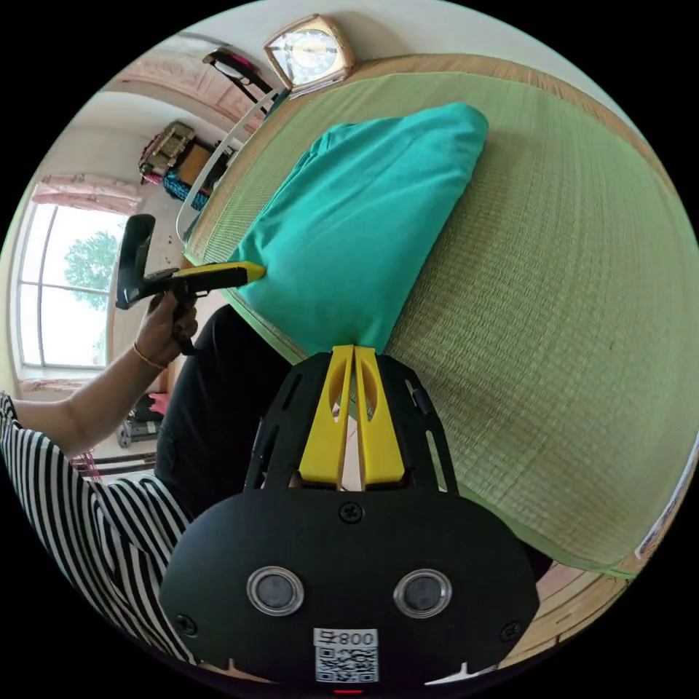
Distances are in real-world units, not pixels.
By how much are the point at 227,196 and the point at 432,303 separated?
624 mm

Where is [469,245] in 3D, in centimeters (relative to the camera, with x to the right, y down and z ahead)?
(9.9, -9.2, 14.0)

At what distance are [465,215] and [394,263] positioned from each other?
0.086m

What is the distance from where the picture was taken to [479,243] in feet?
0.445

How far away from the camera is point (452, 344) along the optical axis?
0.145 metres

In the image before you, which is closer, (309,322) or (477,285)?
(477,285)

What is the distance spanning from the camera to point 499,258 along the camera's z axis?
0.128 meters

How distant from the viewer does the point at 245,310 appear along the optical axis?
252 millimetres

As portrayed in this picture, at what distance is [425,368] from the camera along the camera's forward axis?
0.505ft

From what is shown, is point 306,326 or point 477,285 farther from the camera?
point 306,326

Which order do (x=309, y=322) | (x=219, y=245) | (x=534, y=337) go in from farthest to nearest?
(x=219, y=245)
(x=309, y=322)
(x=534, y=337)

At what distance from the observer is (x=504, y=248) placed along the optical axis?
0.411 ft

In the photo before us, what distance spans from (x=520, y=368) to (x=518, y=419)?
0.039 m

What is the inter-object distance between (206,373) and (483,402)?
32.6 centimetres

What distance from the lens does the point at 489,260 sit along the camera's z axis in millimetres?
132

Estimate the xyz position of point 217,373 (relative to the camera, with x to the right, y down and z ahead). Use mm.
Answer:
(-186, 24, 246)

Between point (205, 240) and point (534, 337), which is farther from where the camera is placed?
point (205, 240)

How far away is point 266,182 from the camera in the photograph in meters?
0.300

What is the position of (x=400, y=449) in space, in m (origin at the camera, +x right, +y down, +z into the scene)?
(0.017, 0.034, 0.068)

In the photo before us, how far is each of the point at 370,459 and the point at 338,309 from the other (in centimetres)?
13.4

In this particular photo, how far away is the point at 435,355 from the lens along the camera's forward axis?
0.151 m

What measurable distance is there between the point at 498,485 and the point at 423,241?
0.209m

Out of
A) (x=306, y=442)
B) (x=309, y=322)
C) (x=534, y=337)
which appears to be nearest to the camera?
(x=306, y=442)
